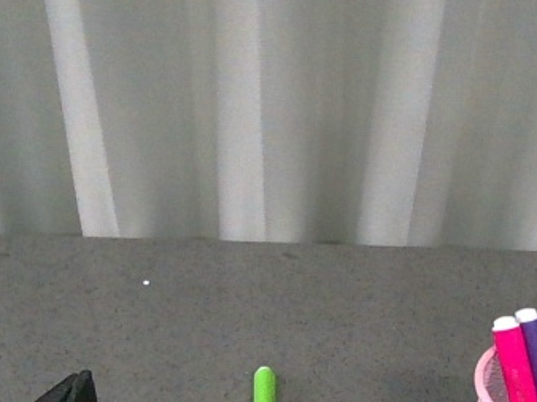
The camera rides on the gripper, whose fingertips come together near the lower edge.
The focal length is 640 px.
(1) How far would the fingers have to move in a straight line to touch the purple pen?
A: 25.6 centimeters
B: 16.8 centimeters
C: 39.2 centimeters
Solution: A
